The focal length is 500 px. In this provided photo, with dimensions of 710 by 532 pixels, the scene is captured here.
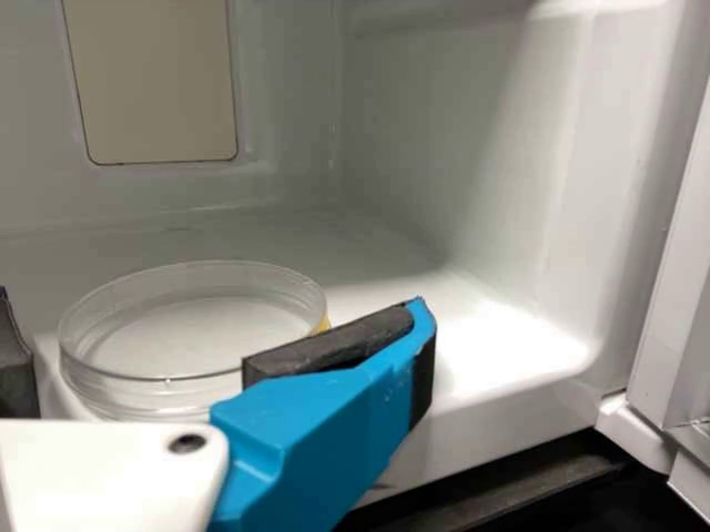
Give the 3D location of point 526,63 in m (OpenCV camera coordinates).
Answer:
(0.073, -0.082, 0.209)

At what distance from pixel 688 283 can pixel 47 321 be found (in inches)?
10.16

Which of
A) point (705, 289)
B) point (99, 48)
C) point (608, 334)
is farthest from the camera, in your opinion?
point (99, 48)

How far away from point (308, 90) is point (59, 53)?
0.540 ft

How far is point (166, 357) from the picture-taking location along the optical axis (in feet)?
0.642

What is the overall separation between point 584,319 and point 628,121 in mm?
77

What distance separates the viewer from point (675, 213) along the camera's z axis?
0.167 metres

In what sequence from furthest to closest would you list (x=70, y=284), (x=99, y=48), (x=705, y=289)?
1. (x=99, y=48)
2. (x=70, y=284)
3. (x=705, y=289)

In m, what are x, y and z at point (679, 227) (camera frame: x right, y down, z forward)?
(0.109, -0.011, 0.166)

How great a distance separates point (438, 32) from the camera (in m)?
0.269

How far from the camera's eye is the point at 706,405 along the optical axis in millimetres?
162

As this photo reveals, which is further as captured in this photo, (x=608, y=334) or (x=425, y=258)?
(x=425, y=258)

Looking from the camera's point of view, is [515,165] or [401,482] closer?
[401,482]

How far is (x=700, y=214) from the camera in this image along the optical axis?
156mm

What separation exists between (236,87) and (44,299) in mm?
195

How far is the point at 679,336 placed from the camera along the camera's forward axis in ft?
0.563

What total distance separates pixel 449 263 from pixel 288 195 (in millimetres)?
169

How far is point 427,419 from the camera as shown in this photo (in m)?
0.174

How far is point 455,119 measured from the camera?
0.871 feet

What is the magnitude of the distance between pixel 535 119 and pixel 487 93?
37mm

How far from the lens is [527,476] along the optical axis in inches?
8.01

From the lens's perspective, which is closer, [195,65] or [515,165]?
[515,165]

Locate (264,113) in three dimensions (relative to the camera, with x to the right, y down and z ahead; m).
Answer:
(-0.065, -0.111, 0.375)
